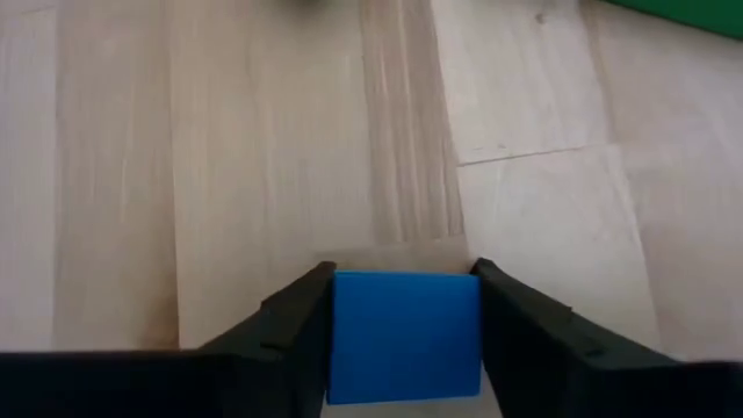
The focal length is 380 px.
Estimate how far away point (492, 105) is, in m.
0.09
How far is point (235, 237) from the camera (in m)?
0.10
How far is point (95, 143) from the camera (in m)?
0.10
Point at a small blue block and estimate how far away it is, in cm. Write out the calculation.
Pixel: (406, 314)
Edge pixels: (333, 337), (479, 341)
Span in the image = sqrt((479 - 333)**2 + (341 - 337)**2) = 146 px
Actual span ~ 3.3 cm
Distance = focal length * actual span / span in the image = 380 * 3.3 / 146 = 8.6 cm
